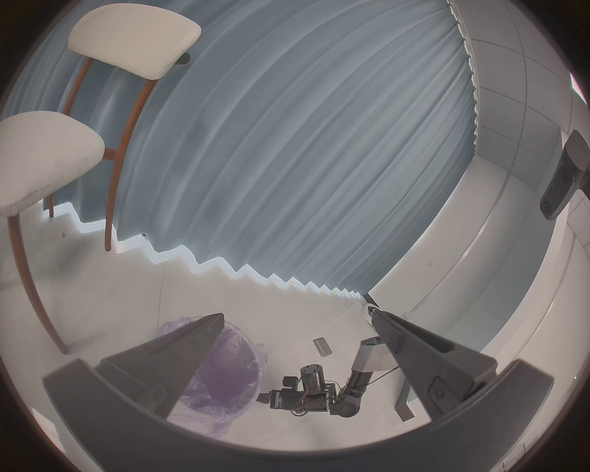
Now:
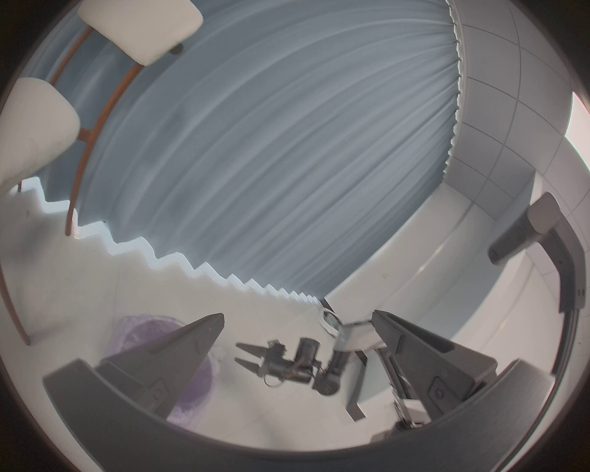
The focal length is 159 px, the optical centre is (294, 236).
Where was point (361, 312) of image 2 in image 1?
[406, 306]
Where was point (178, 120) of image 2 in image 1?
[201, 128]
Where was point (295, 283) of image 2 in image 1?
[337, 278]
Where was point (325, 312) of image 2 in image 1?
[370, 308]
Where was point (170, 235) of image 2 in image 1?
[208, 240]
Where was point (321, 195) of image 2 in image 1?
[354, 183]
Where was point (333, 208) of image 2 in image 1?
[367, 196]
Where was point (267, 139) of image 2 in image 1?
[290, 133]
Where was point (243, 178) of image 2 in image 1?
[273, 176]
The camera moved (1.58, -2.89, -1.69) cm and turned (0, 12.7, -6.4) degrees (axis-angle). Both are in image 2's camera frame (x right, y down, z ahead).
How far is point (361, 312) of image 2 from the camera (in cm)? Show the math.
Match in image 1: (406, 306)
Lens distortion: too large to triangulate
Depth by eye: about 189.5 cm
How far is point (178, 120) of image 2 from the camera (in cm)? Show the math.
Match in image 1: (201, 128)
Lens distortion: too large to triangulate
Depth by eye: about 38.0 cm
